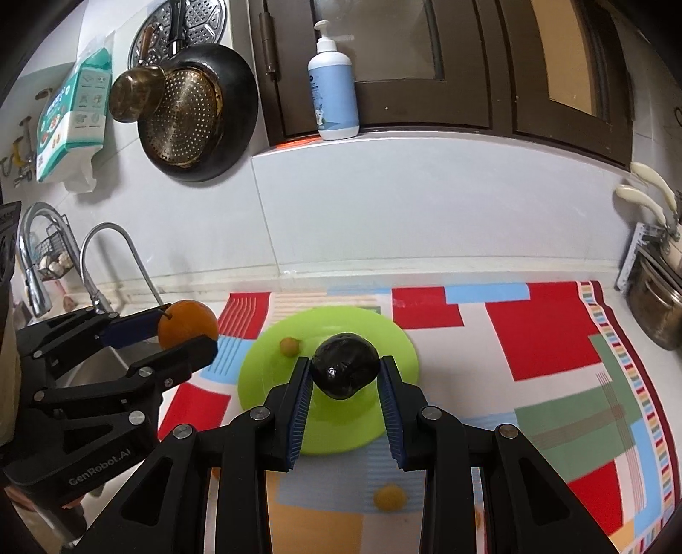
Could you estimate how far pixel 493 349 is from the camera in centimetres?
30.5

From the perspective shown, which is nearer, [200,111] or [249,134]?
[200,111]

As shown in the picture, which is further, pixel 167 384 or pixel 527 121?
pixel 527 121

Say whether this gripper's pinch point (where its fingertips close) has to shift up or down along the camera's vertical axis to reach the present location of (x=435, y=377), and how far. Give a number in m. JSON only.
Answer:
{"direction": "down", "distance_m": 0.064}

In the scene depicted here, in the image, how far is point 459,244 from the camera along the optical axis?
0.373 m

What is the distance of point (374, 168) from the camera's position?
12.61 inches

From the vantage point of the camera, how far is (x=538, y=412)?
0.713ft

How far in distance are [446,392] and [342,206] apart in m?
0.279

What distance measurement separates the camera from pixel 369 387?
285mm

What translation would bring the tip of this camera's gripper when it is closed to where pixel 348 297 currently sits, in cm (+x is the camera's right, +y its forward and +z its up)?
(0.4, 28.3, 3.0)

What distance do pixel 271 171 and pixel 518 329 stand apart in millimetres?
423

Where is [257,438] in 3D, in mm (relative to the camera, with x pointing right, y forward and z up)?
(-25, 63, -41)

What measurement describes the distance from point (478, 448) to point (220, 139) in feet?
1.250

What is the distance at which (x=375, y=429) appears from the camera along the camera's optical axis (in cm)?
23.1

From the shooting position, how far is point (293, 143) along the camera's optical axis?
34.1 cm

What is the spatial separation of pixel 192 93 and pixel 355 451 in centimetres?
46.7

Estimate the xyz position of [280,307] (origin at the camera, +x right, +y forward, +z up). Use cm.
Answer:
(-10.5, 41.9, -2.3)

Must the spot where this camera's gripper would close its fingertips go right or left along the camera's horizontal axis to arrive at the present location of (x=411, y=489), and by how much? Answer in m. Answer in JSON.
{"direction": "right", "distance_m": 0.061}

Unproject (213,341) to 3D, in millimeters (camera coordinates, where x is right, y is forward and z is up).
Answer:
(-73, 132, -27)

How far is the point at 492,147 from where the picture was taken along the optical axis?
0.275 metres

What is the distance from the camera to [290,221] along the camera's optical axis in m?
0.382

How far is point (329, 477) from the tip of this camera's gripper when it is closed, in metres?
0.162

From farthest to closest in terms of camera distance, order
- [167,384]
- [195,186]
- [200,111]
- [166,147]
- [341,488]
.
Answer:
[195,186] → [166,147] → [200,111] → [341,488] → [167,384]

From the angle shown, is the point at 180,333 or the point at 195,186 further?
the point at 195,186

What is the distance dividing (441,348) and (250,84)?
0.434 meters

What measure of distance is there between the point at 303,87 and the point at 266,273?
0.320 meters

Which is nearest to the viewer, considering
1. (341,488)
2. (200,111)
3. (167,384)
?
(167,384)
